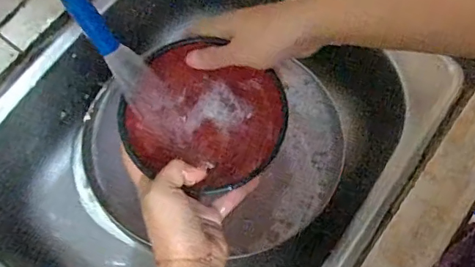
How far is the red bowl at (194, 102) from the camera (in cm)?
42.9
